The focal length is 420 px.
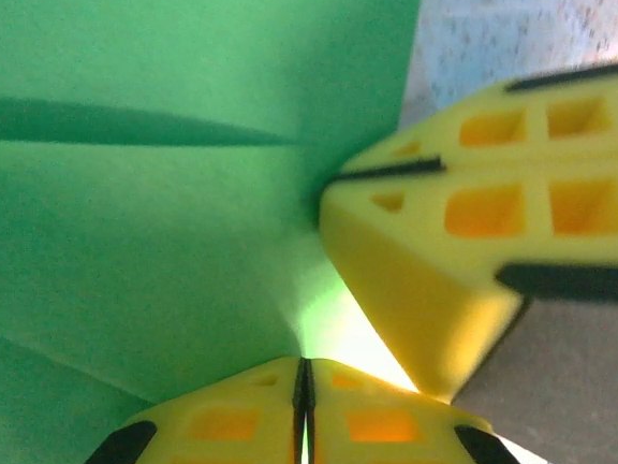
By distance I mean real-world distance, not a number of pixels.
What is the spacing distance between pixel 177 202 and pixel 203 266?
0.013 meters

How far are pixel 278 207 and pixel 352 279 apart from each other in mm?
19

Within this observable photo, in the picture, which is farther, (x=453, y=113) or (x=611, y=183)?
(x=453, y=113)

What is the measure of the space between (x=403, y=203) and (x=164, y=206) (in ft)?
0.121

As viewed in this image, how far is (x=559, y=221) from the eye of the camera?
0.200ft

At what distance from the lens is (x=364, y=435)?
0.223 ft

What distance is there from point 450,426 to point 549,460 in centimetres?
2.3

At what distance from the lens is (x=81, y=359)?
6.3 cm

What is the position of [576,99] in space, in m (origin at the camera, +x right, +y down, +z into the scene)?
(0.043, -0.021, 0.067)

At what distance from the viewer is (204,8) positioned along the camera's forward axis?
0.058 meters

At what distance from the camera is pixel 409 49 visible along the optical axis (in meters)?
0.084

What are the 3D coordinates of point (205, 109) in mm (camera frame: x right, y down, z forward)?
(-16, -19, 62)

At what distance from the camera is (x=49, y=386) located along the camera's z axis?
6.1 centimetres

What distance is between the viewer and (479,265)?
5.2cm

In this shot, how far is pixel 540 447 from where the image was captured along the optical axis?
6.9 centimetres

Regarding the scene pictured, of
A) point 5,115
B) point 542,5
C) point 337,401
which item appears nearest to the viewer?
point 5,115

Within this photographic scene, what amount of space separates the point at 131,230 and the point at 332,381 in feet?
0.146

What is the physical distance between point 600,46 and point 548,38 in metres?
0.035

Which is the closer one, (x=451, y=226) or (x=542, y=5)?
(x=451, y=226)

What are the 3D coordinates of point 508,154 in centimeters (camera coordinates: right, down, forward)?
(3.0, -1.2, 6.4)

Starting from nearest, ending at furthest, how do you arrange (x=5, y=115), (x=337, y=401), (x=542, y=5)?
1. (x=5, y=115)
2. (x=337, y=401)
3. (x=542, y=5)

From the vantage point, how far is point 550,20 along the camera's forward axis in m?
0.112
